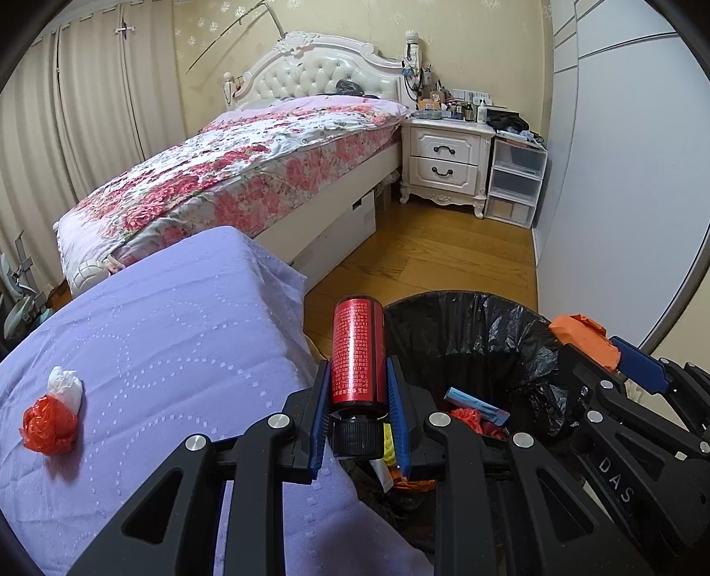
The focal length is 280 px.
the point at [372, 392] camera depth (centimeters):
10
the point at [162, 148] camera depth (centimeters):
212
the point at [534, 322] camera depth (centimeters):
27
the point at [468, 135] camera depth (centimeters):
128
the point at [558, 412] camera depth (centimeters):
21
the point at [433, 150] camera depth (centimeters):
142
